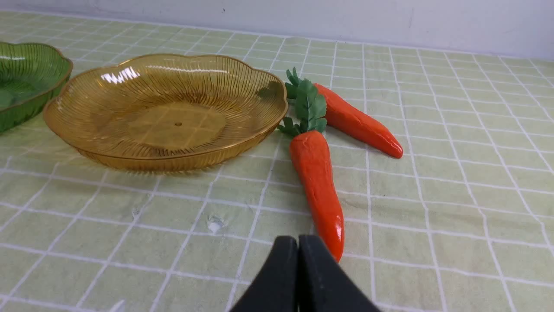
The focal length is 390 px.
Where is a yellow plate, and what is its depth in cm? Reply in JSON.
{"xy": [166, 112], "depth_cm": 47.9}
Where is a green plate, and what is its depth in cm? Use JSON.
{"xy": [35, 67], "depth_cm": 50.3}
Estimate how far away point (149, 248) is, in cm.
30.5
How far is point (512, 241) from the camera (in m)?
0.333
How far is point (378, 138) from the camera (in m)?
0.429
